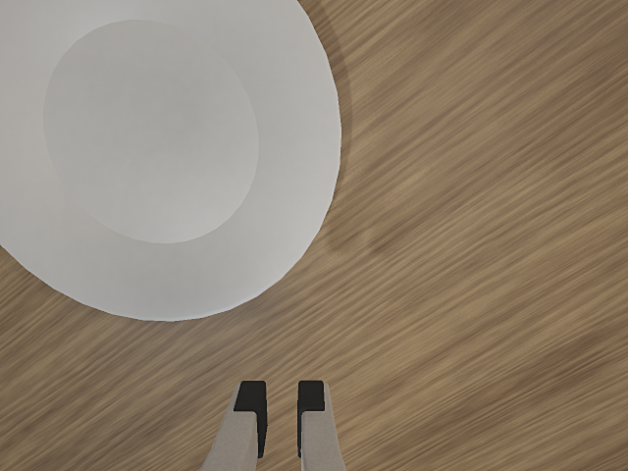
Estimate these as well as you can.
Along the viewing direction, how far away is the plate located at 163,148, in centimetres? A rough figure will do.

20cm.

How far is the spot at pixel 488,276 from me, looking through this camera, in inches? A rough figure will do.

9in.

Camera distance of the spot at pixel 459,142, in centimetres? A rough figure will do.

20cm.

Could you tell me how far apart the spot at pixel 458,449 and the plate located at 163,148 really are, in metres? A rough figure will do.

0.28m.

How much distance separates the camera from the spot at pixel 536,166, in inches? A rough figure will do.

8in.

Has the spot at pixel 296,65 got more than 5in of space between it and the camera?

Yes.

